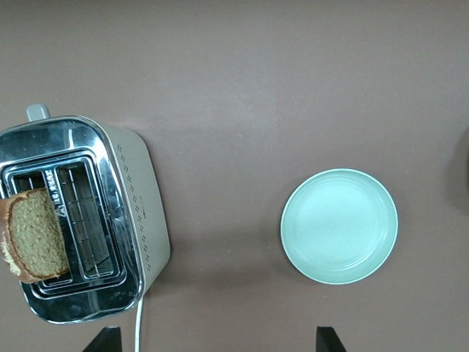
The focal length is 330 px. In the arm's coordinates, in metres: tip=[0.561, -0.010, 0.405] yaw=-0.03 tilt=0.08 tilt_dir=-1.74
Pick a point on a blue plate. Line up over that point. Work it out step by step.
Blue plate: at (338, 218)
Where the gripper would land: (237, 205)
Error right in the picture ≈ 0.176 m
Error up in the picture ≈ -0.024 m
Picture right, in the arm's axes = (cos(yaw), sin(yaw)) = (cos(-0.03), sin(-0.03)) = (1.000, -0.030)
Picture up, in the arm's axes = (-sin(yaw), cos(yaw)) = (0.030, 1.000)
Move = error right * picture right + error up * picture up = 0.176 * (1.000, -0.030) + (-0.024) * (0.030, 1.000) = (0.175, -0.029) m
Goal = tip + move = (0.561, -0.010) + (0.175, -0.029) = (0.736, -0.039) m
Distance to move = sqrt(0.175^2 + (-0.029)^2) = 0.177 m
Lined up before the move (within 0.02 m)? 0.177 >= 0.02, so no
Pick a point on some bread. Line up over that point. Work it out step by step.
Bread: at (26, 226)
Where the gripper would land: (237, 205)
Error right in the picture ≈ -0.233 m
Error up in the picture ≈ 0.013 m (measured parallel to the ground, though from here the point appears below the landing spot)
Picture right, in the arm's axes = (cos(yaw), sin(yaw)) = (cos(-0.03), sin(-0.03)) = (1.000, -0.030)
Picture up, in the arm's axes = (-sin(yaw), cos(yaw)) = (0.030, 1.000)
Move = error right * picture right + error up * picture up = -0.233 * (1.000, -0.030) + 0.013 * (0.030, 1.000) = (-0.233, 0.020) m
Goal = tip + move = (0.561, -0.010) + (-0.233, 0.020) = (0.328, 0.010) m
Distance to move = sqrt((-0.233)^2 + 0.020^2) = 0.234 m
Lined up before the move (within 0.02 m)? 0.234 >= 0.02, so no
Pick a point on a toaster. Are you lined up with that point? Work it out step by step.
Toaster: at (93, 166)
Where the gripper would land: (237, 205)
Error right in the picture ≈ -0.161 m
Error up in the picture ≈ 0.079 m
Picture right, in the arm's axes = (cos(yaw), sin(yaw)) = (cos(-0.03), sin(-0.03)) = (1.000, -0.030)
Picture up, in the arm's axes = (-sin(yaw), cos(yaw)) = (0.030, 1.000)
Move = error right * picture right + error up * picture up = -0.161 * (1.000, -0.030) + 0.079 * (0.030, 1.000) = (-0.159, 0.084) m
Goal = tip + move = (0.561, -0.010) + (-0.159, 0.084) = (0.402, 0.074) m
Distance to move = sqrt((-0.159)^2 + 0.084^2) = 0.180 m
Lined up (within 0.02 m)? 0.180 >= 0.02, so no
